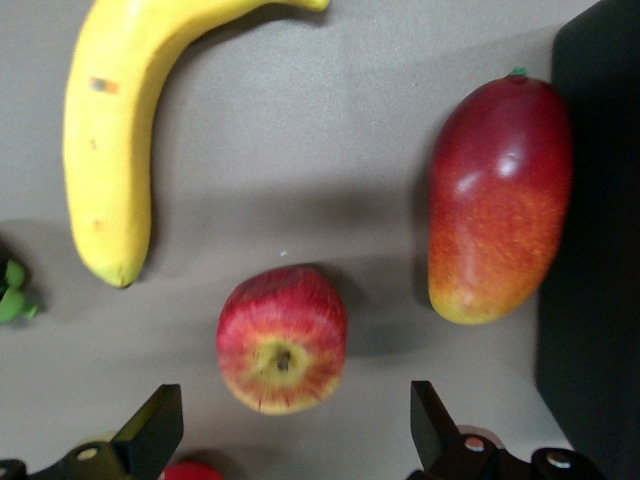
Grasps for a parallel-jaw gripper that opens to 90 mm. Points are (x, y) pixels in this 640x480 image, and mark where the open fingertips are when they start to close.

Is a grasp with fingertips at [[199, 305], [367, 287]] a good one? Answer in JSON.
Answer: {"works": true}

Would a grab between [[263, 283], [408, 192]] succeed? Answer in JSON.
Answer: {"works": false, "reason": "finger_hits_object"}

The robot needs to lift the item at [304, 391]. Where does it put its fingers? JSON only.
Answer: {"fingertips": [[204, 311], [363, 344]]}

